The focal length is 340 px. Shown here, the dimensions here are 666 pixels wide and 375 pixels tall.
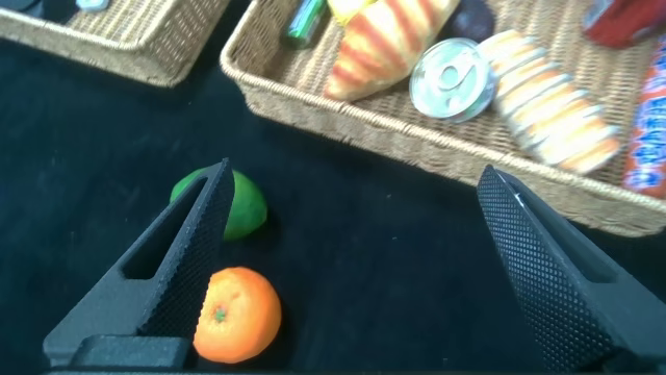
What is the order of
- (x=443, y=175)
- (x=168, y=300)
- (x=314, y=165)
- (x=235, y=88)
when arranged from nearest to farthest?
(x=168, y=300) → (x=443, y=175) → (x=314, y=165) → (x=235, y=88)

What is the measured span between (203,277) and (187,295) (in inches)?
0.41

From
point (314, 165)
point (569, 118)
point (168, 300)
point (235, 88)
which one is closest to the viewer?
point (168, 300)

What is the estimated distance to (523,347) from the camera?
0.876ft

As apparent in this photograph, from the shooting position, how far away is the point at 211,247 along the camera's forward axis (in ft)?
0.343

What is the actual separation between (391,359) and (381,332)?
2.2 centimetres

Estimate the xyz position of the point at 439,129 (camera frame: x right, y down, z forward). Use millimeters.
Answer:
(106, -60, 329)

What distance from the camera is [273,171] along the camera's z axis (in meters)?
0.345

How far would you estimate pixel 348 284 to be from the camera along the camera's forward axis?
302 mm

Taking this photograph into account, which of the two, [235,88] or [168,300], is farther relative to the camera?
[235,88]

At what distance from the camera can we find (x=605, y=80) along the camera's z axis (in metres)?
0.316

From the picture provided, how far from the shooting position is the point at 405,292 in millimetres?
293

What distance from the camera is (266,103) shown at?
1.096ft

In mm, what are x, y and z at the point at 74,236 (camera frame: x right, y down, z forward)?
(-272, 49, 355)

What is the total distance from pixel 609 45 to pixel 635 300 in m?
0.349

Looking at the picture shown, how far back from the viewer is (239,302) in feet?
0.851

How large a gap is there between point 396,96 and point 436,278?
0.596 feet

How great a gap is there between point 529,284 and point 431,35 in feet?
0.866

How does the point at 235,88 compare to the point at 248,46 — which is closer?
the point at 248,46

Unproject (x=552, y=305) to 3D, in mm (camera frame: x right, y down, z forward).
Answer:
(57, 29, 86)

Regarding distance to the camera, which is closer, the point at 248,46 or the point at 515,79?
the point at 515,79

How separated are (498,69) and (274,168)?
227 mm

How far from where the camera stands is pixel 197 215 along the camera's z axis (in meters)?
0.096
